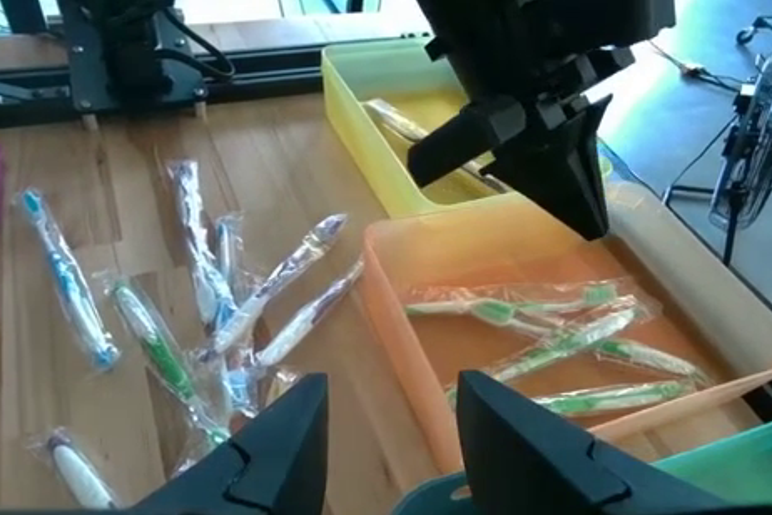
| axial distance tip to the toothbrush at (74, 291) | 264 mm |
| TCP lateral offset to the toothbrush at (74, 291) | Left: 208 mm |
